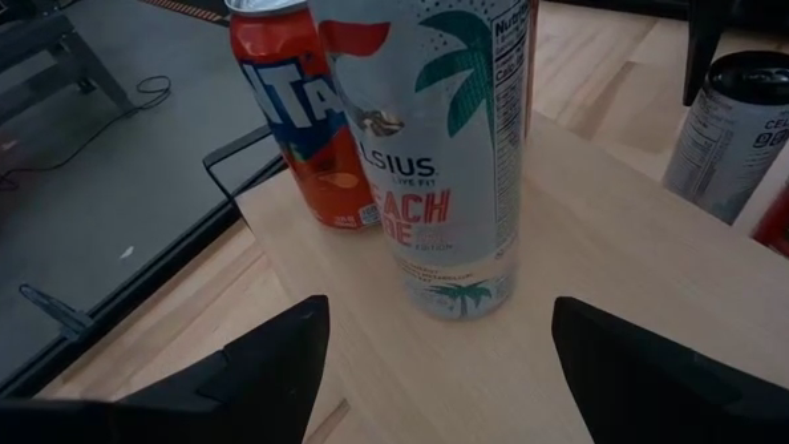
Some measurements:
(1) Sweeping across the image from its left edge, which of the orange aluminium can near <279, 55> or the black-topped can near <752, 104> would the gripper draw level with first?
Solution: The orange aluminium can
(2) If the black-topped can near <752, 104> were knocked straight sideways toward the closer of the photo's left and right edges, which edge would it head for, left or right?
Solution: Right
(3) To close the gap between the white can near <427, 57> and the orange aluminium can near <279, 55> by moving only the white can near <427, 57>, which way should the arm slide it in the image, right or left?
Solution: Left
